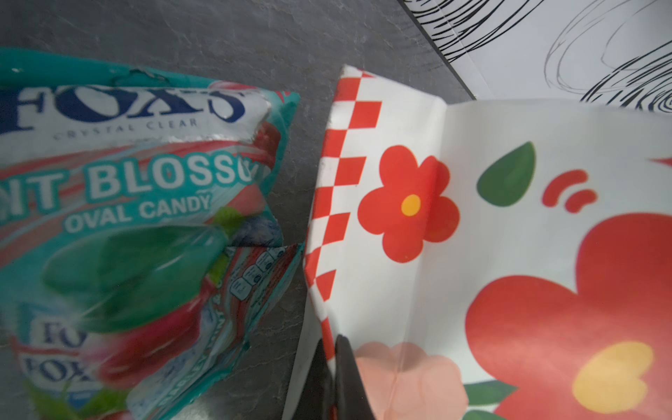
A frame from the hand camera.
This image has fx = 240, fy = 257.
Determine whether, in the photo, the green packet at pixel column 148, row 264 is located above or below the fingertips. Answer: above
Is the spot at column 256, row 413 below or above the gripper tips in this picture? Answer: below
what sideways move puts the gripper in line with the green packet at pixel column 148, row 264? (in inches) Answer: left by 2.4 in
